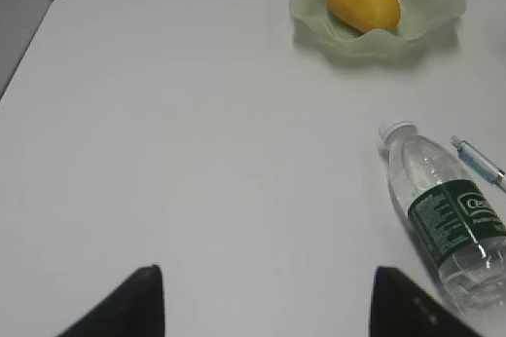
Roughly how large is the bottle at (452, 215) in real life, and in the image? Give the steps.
Physical span ~ 16.5 cm
Opposite edges: (399, 122), (500, 299)
Span in the image = sqrt((500 - 399)**2 + (299 - 122)**2) = 204 px
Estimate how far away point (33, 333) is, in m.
0.365
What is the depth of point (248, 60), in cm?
57.6
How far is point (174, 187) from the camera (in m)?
0.453
